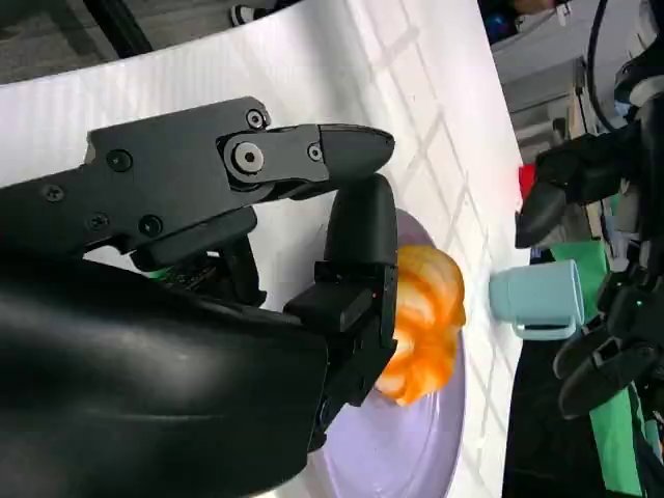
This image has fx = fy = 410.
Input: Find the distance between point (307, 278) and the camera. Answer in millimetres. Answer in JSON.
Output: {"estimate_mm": 244}
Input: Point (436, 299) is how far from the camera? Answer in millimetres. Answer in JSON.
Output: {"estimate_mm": 269}
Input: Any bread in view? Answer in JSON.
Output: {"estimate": true}
